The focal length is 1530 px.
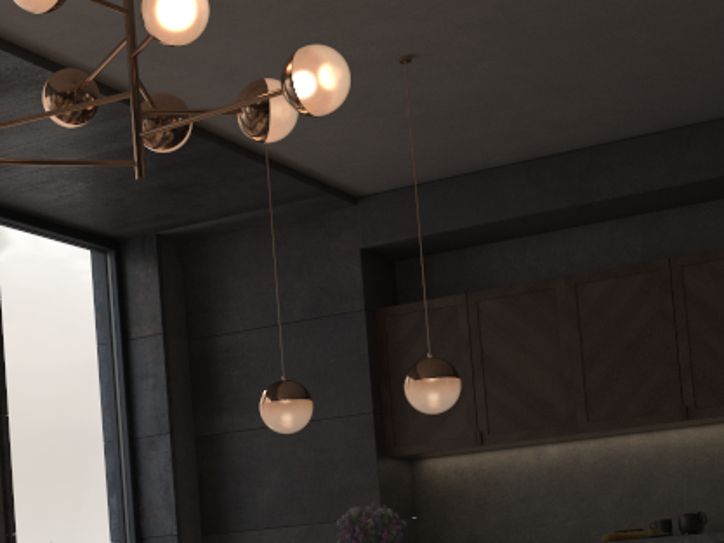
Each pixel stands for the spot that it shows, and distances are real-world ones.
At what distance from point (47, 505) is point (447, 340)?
2433 mm

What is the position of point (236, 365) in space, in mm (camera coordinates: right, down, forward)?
(-748, 558, 9203)

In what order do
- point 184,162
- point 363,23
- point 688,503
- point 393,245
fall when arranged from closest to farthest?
point 363,23 → point 184,162 → point 688,503 → point 393,245

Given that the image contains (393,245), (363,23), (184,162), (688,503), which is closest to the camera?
(363,23)

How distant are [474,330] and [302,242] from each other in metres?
1.17

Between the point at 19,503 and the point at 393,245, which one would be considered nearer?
the point at 19,503

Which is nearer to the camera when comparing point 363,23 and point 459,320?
point 363,23

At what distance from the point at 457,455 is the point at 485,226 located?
135 cm

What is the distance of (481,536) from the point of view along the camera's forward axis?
890 cm

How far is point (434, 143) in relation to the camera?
26.7 feet

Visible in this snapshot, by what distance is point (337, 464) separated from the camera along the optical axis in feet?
28.9

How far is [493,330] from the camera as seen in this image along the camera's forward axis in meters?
8.70

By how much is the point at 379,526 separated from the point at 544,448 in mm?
2575

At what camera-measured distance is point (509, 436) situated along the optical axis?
8.55 m

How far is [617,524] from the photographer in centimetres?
858

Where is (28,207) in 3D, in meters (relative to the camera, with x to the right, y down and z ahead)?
(-1.81, -0.35, 8.36)

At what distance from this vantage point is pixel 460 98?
7.46 meters

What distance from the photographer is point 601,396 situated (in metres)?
8.38

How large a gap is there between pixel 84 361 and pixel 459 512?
2360mm

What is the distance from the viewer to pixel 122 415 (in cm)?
903

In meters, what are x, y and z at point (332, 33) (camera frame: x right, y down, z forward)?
(-0.13, -0.95, 6.47)

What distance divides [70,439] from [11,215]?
1.29 m
